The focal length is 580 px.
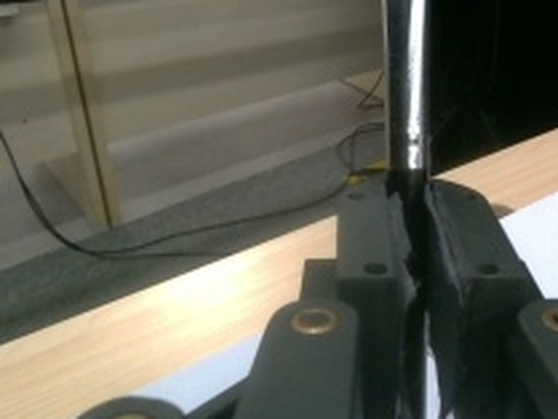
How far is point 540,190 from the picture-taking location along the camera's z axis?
53.7 cm

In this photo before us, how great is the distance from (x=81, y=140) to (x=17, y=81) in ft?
0.65

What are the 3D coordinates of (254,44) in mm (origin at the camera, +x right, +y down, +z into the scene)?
(-60, -447, 1566)

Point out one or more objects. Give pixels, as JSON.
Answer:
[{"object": "brush", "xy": [401, 20]}]

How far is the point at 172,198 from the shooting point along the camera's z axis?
1716 millimetres

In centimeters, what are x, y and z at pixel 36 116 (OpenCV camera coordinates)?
(-52.3, -20.5, 132.4)

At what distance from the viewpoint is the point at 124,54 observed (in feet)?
4.54

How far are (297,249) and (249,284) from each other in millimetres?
54

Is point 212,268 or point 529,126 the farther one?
point 529,126

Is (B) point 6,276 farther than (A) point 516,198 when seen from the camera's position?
Yes

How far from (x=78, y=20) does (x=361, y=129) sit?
1083 millimetres

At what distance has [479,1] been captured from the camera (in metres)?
1.36

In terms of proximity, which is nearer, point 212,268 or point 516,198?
point 212,268

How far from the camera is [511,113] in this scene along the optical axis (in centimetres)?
147.3

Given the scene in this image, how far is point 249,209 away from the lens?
5.507 feet

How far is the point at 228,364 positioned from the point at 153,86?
1.22m

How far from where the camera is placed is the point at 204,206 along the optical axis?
1694 millimetres

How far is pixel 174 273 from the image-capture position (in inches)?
57.57
